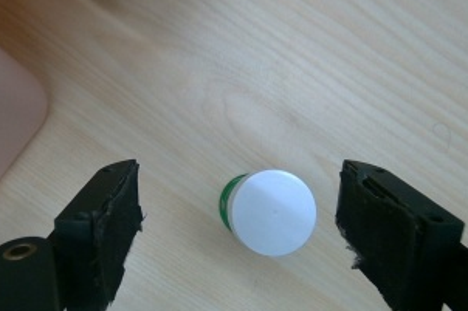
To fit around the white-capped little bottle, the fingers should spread 0.040 m.
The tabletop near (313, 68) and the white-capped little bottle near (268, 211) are 0.113 m apart.
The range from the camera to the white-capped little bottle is 0.153 m.
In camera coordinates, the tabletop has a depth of 0.218 m.
